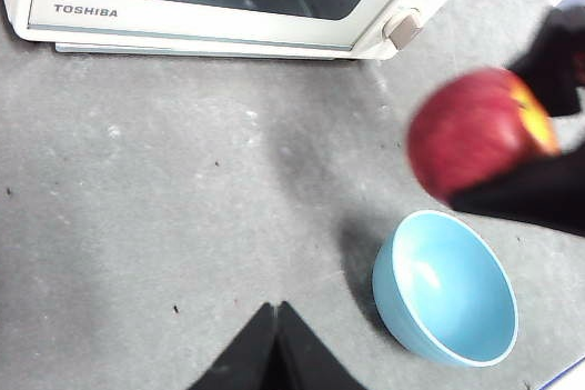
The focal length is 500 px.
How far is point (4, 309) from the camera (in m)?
0.277
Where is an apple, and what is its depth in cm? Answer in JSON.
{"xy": [475, 131], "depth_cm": 25.5}
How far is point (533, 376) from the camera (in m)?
0.456
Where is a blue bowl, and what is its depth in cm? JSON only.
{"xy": [445, 288], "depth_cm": 43.1}
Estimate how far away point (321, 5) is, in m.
0.425
